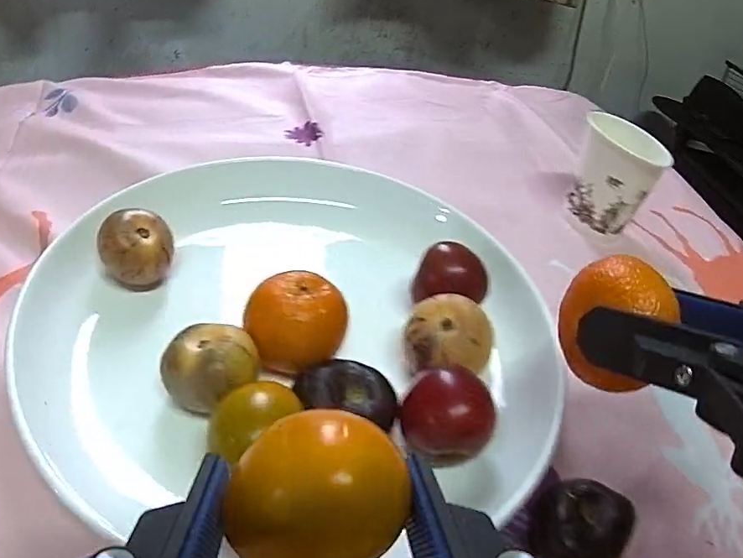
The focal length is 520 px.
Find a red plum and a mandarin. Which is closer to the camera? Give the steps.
Red plum: pixel (448, 410), depth ≈ 18.7 cm
Mandarin: pixel (297, 318), depth ≈ 21.2 cm
Compare the depths: 18.7 < 21.2
Answer: red plum
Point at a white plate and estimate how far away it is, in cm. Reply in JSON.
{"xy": [76, 378], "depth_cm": 21.3}
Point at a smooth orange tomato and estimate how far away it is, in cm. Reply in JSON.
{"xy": [318, 490], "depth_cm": 9.5}
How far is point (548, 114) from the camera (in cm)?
48.4
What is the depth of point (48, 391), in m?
0.194
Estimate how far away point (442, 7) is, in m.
0.847
